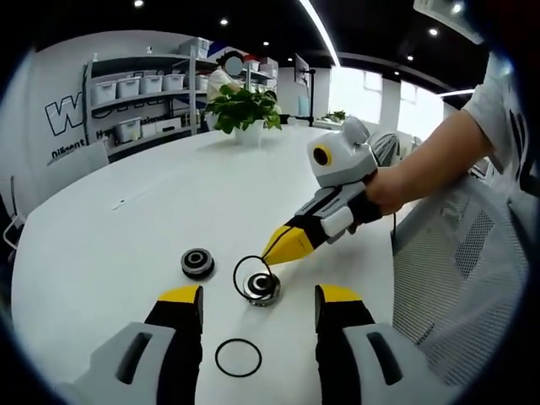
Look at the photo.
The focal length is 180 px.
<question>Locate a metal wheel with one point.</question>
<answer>(261, 289)</answer>
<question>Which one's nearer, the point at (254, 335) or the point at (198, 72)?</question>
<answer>the point at (254, 335)</answer>
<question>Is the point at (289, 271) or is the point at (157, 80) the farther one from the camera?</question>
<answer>the point at (157, 80)</answer>
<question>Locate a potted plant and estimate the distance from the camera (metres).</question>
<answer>(245, 108), 0.7 meters</answer>
